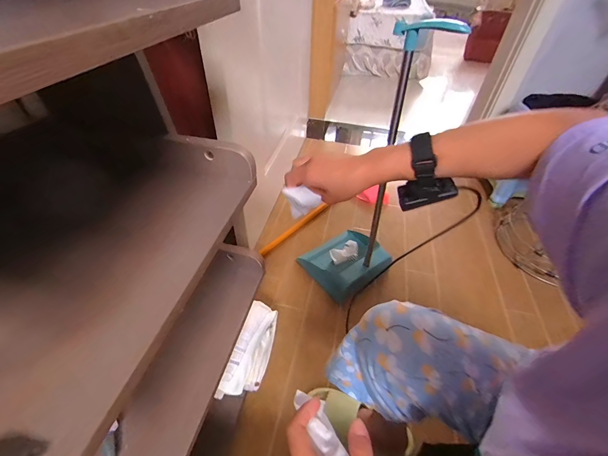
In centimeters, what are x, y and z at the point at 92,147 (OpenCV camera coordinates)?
(-33.9, -13.0, 47.3)

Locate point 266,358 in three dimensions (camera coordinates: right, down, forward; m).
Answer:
(-0.087, 0.300, 0.677)

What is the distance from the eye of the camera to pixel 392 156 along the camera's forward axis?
14.45 inches

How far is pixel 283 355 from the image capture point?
75.8 centimetres

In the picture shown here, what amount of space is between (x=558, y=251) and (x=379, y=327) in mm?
197

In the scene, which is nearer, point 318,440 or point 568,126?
point 318,440

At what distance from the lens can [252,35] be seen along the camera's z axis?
2.490 ft

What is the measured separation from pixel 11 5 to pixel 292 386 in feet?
2.538

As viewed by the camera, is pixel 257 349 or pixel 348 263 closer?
pixel 257 349

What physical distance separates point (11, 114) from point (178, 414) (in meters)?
0.502

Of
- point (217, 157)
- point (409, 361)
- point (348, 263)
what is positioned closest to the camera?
point (409, 361)

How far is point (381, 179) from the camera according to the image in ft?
1.240

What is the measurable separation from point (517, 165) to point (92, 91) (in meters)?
0.595

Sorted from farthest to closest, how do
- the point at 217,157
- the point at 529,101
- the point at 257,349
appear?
1. the point at 529,101
2. the point at 257,349
3. the point at 217,157

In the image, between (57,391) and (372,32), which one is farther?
(372,32)

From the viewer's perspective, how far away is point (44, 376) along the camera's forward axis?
250 mm

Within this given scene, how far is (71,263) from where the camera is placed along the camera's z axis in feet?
1.120

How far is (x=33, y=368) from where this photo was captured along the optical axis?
25.4 centimetres

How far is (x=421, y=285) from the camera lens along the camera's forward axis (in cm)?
95.8

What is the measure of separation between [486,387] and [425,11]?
245.6cm

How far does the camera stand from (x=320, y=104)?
1765 mm

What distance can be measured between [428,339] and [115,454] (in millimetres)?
424

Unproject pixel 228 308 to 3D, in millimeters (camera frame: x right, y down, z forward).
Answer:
(-146, 155, 567)
